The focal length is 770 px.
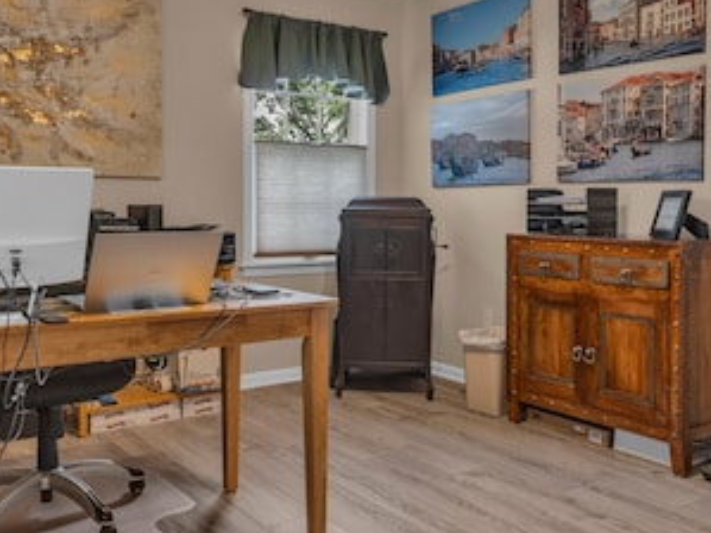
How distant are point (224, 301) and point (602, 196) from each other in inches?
84.2

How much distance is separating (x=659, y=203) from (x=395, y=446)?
1.66m

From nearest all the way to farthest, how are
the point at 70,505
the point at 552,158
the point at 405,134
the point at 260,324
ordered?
the point at 260,324 → the point at 70,505 → the point at 552,158 → the point at 405,134

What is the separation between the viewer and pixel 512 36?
14.5 feet

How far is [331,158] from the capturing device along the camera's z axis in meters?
4.96

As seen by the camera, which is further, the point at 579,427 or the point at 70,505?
the point at 579,427

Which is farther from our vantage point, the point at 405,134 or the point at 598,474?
the point at 405,134

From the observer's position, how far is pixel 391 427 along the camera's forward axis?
3.96 meters

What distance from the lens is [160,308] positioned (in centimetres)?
225

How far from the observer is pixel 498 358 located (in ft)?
13.6

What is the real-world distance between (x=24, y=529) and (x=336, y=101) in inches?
127

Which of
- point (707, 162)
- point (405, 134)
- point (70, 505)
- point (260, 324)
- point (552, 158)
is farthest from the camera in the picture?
point (405, 134)

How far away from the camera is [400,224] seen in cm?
446

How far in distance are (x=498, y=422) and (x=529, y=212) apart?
111 cm

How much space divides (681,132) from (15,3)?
10.8 ft

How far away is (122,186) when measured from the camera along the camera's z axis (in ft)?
13.4

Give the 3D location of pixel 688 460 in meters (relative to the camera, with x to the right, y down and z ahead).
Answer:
(1.37, 0.79, 3.35)

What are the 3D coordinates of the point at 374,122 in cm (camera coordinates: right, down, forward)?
(12, -97, 510)

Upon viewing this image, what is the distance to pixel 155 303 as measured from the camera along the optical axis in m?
2.25

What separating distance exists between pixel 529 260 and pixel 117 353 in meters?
2.33

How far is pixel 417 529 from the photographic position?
9.06 ft

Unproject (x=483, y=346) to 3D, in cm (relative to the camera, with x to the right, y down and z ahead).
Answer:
(67, 41, 419)

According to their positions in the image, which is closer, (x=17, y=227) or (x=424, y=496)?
(x=17, y=227)
